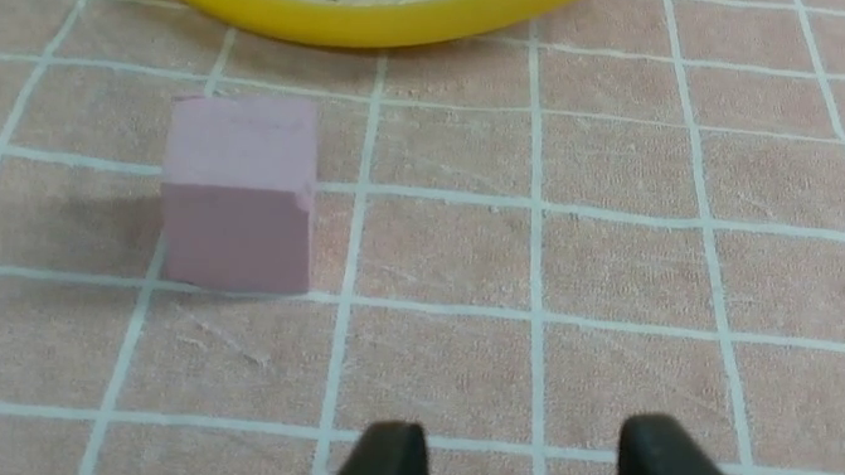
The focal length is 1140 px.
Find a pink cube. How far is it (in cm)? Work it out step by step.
Position in the image: (241, 145)
Edge pixels: (235, 290), (241, 99)
Span in the image = √((241 - 235)² + (290 - 99)²) = 191 px
Physical span ≈ 4.6 cm
Depth = focal length · physical span / span in the image = 1140 · 4.6 / 191 = 27.5 cm
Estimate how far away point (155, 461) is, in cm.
24.3
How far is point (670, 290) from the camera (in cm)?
29.6
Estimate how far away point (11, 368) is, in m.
0.257
